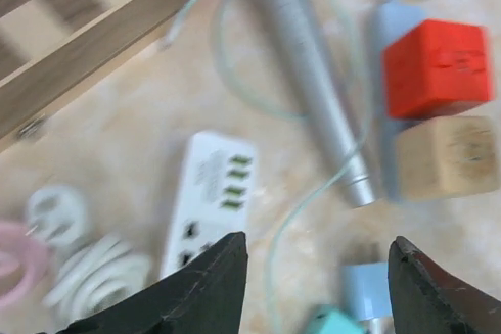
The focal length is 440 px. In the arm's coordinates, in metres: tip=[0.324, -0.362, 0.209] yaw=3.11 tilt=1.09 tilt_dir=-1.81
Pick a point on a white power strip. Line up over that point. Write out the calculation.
White power strip: at (218, 172)
Spot straight below the gripper: (218, 260)
Gap right in the picture ≈ -0.008 m
Gap up in the picture ≈ 0.059 m
Picture right, in the arm's axes = (cos(yaw), sin(yaw)) = (cos(3.11), sin(3.11)) = (-1.000, 0.032)
Picture up, in the arm's axes = (-sin(yaw), cos(yaw)) = (-0.032, -1.000)
Move = gap right · picture right + gap up · picture up = -0.008 · (-1.000, 0.032) + 0.059 · (-0.032, -1.000) = (0.006, -0.059) m
Target = tip + move = (0.324, -0.362) + (0.006, -0.059) = (0.330, -0.421) m
Length of the move = √(0.006² + (-0.059)²) = 0.059 m
Lined up before the move (within 0.02 m)? 0.059 ≥ 0.02, so no
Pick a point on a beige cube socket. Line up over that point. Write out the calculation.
Beige cube socket: at (446, 148)
Spot straight below the gripper: (218, 260)
Gap right in the picture ≈ 0.140 m
Gap up in the picture ≈ 0.077 m
Picture right, in the arm's axes = (cos(yaw), sin(yaw)) = (cos(3.11), sin(3.11)) = (-1.000, 0.032)
Picture up, in the arm's axes = (-sin(yaw), cos(yaw)) = (-0.032, -1.000)
Move = gap right · picture right + gap up · picture up = 0.140 · (-1.000, 0.032) + 0.077 · (-0.032, -1.000) = (-0.142, -0.073) m
Target = tip + move = (0.324, -0.362) + (-0.142, -0.073) = (0.182, -0.435) m
Length of the move = √((-0.142)² + (-0.073)²) = 0.160 m
Lined up before the move (within 0.02 m)? 0.160 ≥ 0.02, so no
